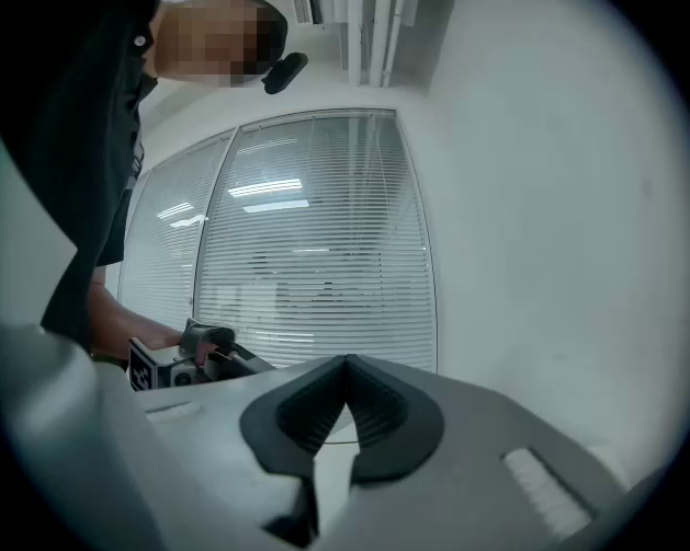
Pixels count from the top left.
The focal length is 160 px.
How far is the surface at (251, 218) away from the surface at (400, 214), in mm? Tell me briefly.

Around 689 mm.

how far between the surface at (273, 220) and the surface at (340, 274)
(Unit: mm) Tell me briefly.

About 390 mm, straight-line.

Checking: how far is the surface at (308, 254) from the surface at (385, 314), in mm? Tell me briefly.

approx 389 mm

